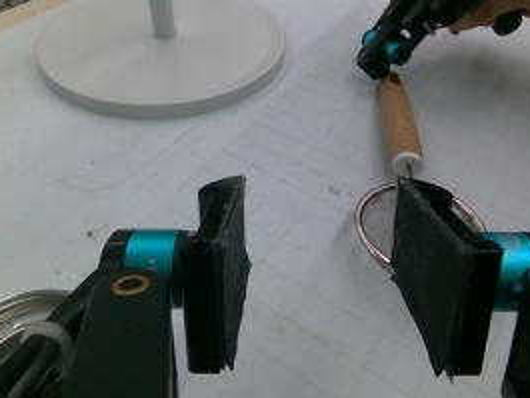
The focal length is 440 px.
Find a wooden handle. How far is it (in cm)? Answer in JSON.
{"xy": [401, 121], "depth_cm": 29.7}
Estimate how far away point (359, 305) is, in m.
0.22
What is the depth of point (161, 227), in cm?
24.8
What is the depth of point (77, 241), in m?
0.24
